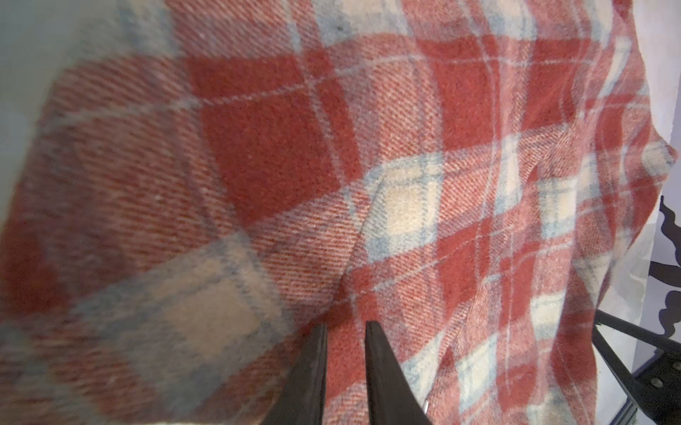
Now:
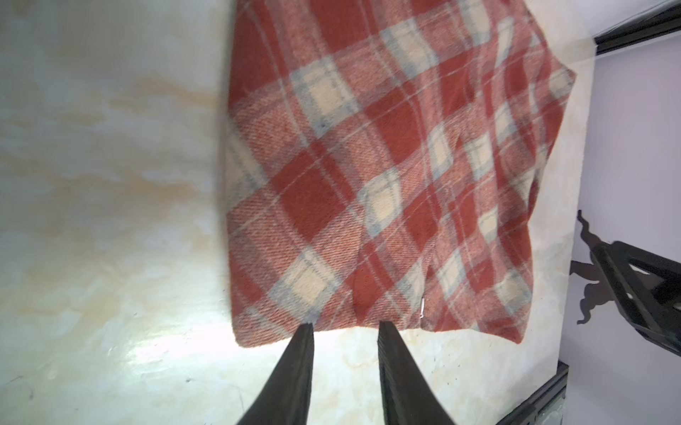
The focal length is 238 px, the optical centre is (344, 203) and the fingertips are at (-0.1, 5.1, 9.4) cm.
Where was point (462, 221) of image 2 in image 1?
[513, 293]
